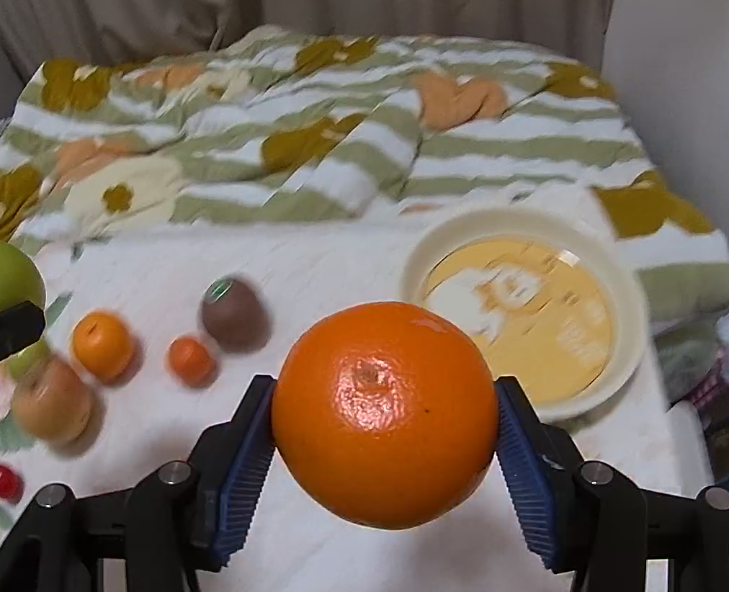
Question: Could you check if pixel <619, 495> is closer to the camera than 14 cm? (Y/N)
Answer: Y

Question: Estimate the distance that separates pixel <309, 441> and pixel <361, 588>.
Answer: Around 20 cm

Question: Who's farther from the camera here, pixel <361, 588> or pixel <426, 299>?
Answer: Pixel <426, 299>

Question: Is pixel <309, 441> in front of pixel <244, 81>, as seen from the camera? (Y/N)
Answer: Y

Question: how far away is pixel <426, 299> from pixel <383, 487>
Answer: Around 27 cm

